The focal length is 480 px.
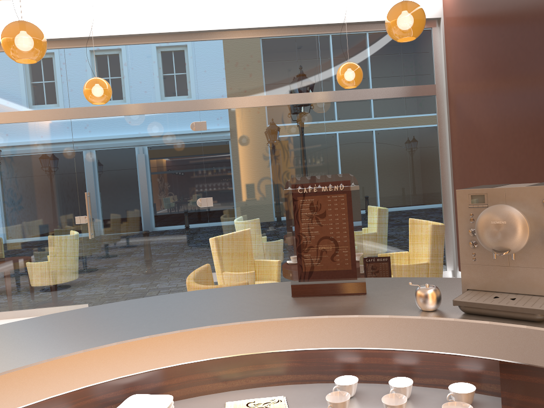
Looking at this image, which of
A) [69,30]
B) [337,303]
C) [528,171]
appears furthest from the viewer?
[69,30]

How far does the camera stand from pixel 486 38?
17.4 feet

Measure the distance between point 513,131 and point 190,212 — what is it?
12.8ft

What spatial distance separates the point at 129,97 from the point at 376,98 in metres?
3.24

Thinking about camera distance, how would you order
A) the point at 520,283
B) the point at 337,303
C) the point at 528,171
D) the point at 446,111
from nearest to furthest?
the point at 520,283 → the point at 337,303 → the point at 528,171 → the point at 446,111

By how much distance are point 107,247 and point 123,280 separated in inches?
18.9

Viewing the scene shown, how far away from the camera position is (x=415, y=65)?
640cm

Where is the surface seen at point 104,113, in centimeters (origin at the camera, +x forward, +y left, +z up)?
(613, 216, 117)

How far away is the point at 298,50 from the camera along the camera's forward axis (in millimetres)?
6283

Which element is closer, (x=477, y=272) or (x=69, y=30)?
(x=477, y=272)

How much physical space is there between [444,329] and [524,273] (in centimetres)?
27

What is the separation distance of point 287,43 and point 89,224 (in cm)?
348

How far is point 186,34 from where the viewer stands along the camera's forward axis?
6164mm

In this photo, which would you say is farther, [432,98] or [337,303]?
[432,98]

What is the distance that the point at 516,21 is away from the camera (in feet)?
15.4

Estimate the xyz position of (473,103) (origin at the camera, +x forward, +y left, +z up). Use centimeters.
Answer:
(572, -241, 121)

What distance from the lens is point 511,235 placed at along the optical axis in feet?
4.10

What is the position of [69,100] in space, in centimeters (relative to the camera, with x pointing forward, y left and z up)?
(610, 259, 133)

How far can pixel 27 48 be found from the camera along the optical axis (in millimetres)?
3318

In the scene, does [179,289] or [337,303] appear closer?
[337,303]

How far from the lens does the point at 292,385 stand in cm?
160

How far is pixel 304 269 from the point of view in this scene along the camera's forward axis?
1664 mm

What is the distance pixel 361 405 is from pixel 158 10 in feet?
19.0
